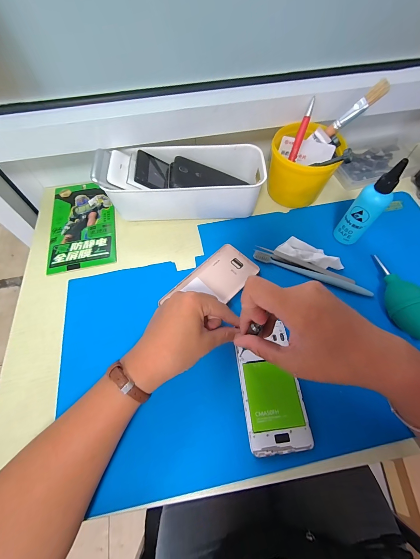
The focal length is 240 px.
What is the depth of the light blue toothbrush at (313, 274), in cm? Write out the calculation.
Edge pixels: (253, 253), (372, 293)
Real size across the view ≈ 18.9 cm
Apparent size = √((372 − 253)² + (293 − 253)²) = 126 px
Depth = focal length × real size / apparent size = 240 × 18.9 / 126 = 36.0 cm
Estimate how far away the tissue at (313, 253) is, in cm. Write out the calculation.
Edge pixels: (281, 244), (344, 267)
Real size across the view ≈ 10.5 cm
Apparent size = √((344 − 281)² + (267 − 244)²) = 67 px
Depth = focal length × real size / apparent size = 240 × 10.5 / 67 = 37.6 cm
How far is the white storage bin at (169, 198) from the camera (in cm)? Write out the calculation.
Edge pixels: (91, 180), (266, 175)
Real size across the view ≈ 29.6 cm
Apparent size = √((266 − 91)² + (180 − 175)²) = 175 px
Depth = focal length × real size / apparent size = 240 × 29.6 / 175 = 40.6 cm
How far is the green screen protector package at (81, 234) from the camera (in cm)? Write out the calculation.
Edge pixels: (79, 185), (79, 268)
Real size across the view ≈ 14.6 cm
Apparent size = 268 − 185 = 83 px
Depth = focal length × real size / apparent size = 240 × 14.6 / 83 = 42.2 cm
